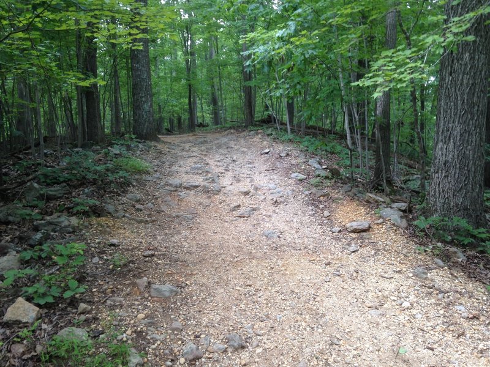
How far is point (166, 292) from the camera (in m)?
3.158
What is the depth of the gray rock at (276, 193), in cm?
640.4
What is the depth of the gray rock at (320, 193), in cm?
616.4
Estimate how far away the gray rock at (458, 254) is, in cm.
404.7
